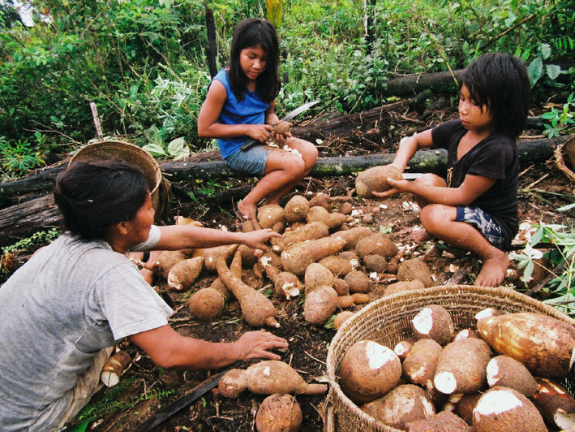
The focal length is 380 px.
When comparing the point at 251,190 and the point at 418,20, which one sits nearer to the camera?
the point at 251,190

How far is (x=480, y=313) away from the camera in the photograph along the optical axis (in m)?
1.79

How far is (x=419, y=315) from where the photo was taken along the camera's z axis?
1816mm

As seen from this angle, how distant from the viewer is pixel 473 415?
4.43 ft

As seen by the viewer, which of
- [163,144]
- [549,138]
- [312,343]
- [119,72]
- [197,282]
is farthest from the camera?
[119,72]

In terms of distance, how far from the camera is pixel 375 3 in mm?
5194

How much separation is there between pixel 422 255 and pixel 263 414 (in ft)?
5.39

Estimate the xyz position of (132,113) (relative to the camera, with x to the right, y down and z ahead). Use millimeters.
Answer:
(-2140, -1419, 5242)

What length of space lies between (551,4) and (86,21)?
229 inches

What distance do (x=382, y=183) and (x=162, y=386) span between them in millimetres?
1758

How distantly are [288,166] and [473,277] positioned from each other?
164 cm

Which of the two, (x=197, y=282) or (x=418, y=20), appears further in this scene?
(x=418, y=20)

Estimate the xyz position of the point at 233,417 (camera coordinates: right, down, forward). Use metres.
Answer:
(-0.25, 0.96, 1.79)

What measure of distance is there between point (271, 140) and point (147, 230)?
1.87 m

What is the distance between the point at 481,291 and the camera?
6.07 feet

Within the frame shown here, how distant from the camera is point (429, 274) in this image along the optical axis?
238cm

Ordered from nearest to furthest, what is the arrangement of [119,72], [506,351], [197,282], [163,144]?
1. [506,351]
2. [197,282]
3. [163,144]
4. [119,72]

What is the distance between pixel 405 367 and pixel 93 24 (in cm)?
583

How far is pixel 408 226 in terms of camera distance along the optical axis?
3.10 metres

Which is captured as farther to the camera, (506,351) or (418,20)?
(418,20)

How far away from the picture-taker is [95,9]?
5288mm

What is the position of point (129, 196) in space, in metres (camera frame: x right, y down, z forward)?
(-0.64, -0.08, 1.55)

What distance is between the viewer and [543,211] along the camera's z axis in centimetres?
300
